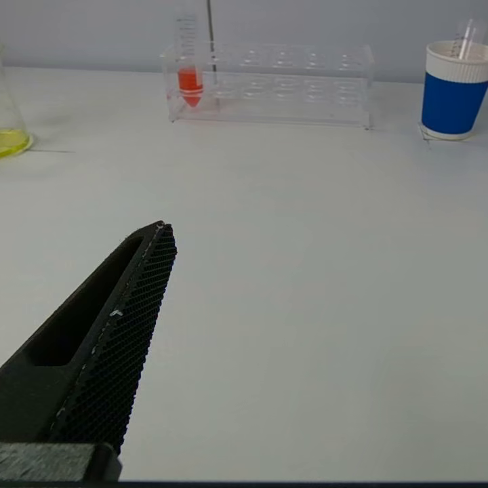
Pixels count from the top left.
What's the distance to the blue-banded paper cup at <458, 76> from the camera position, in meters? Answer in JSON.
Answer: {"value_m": 0.452}
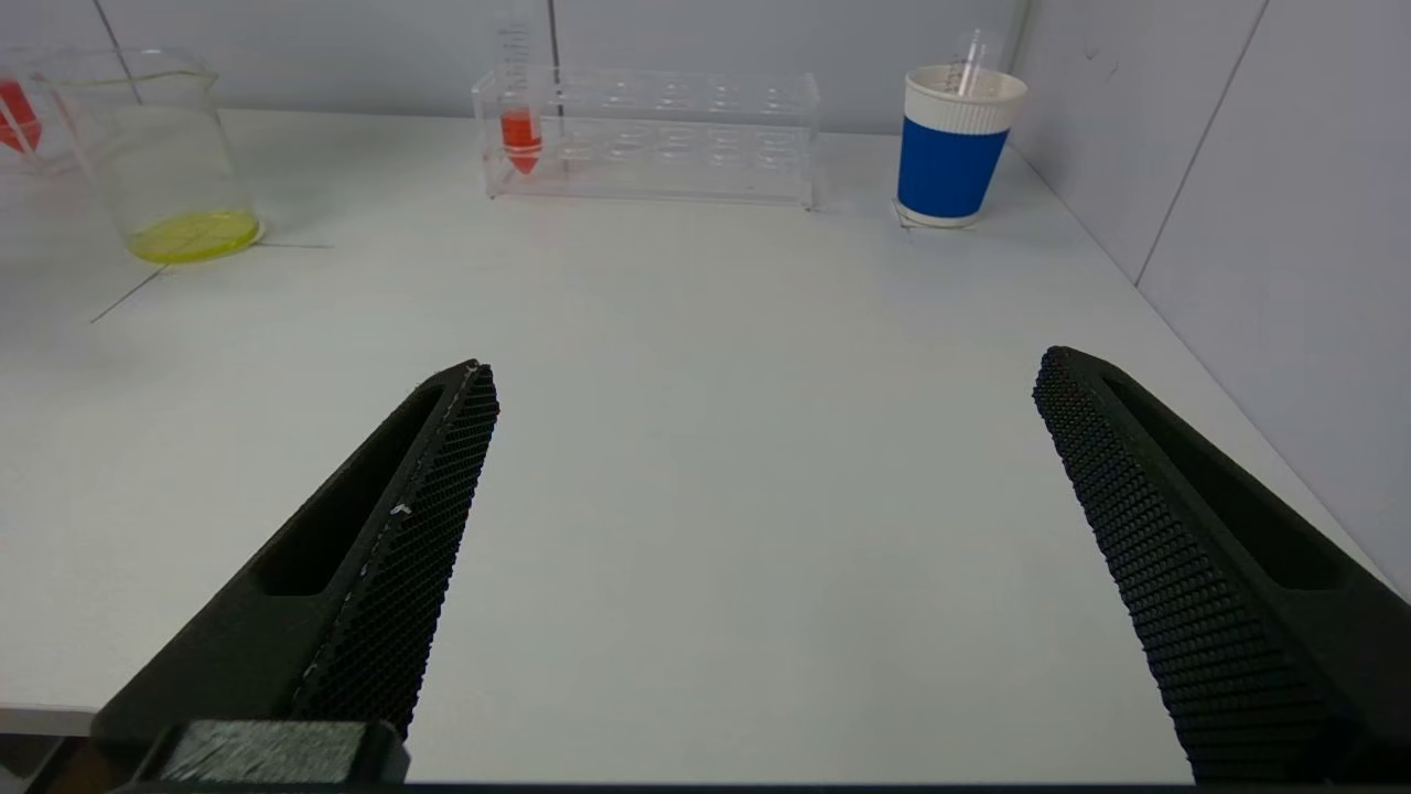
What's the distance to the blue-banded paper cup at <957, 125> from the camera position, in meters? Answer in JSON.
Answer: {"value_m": 0.452}
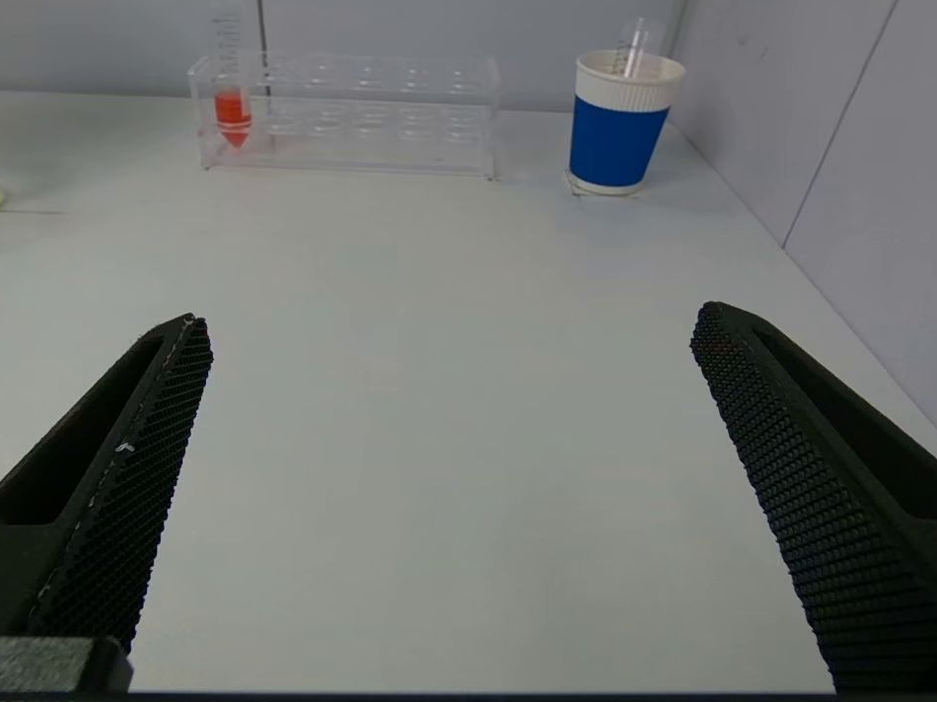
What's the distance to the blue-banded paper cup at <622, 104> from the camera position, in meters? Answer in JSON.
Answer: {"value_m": 0.452}
